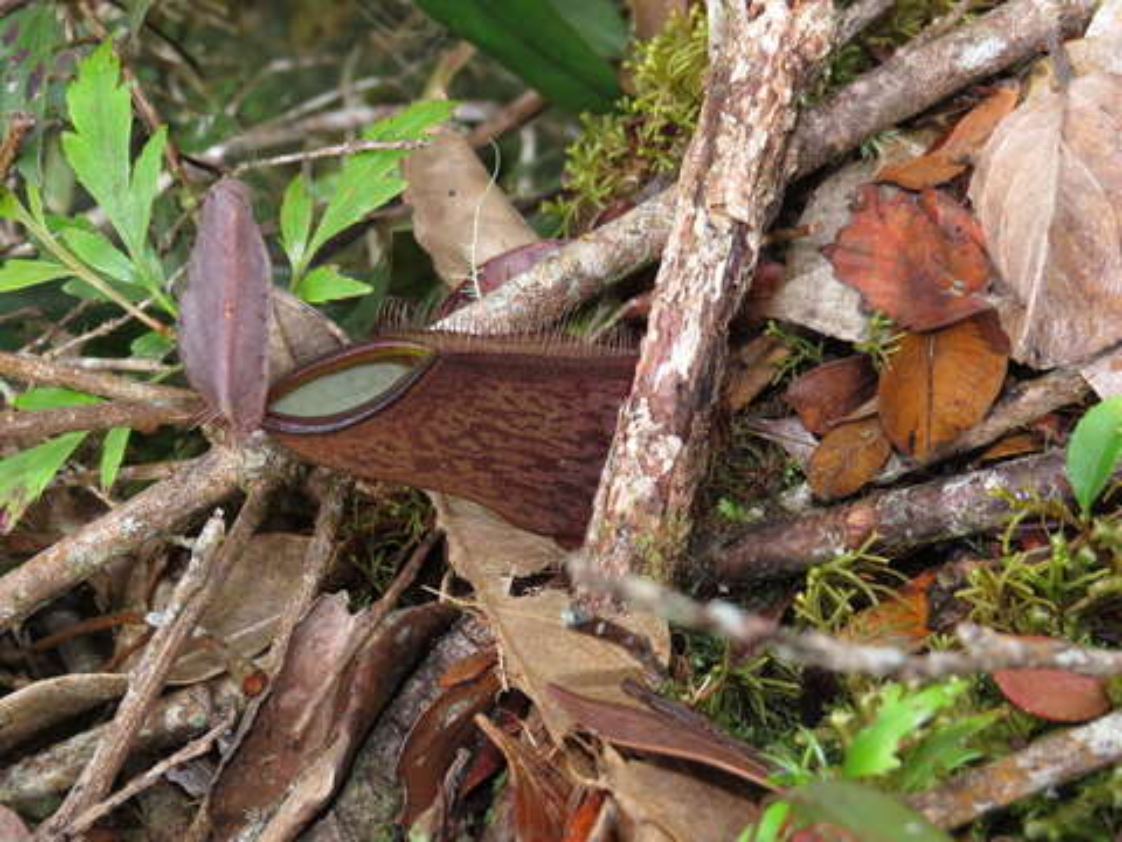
**Question:** What's the distance from my viewpoint to the pitcher mouth?
a) 36.3 centimeters
b) 17.3 centimeters
c) 76.3 centimeters
d) 8.2 centimeters
**Answer:** a

**Question:** At what distance from the camera does the dead brown leaf at column 538, row 613 appear?
a) 136.2 centimeters
b) 36.2 centimeters
c) 87.6 centimeters
d) 56.3 centimeters
**Answer:** b

**Question:** Does a 1 centimeter opening suffice to grasp the small green leaflet at column 113, row 155 across its width?
a) Yes
b) No
**Answer:** b

**Question:** how wide would u say the orange-brown dried leaf at column 912, row 256 is
a) 5.2 centimeters
b) 2.7 centimeters
c) 1.4 centimeters
**Answer:** b

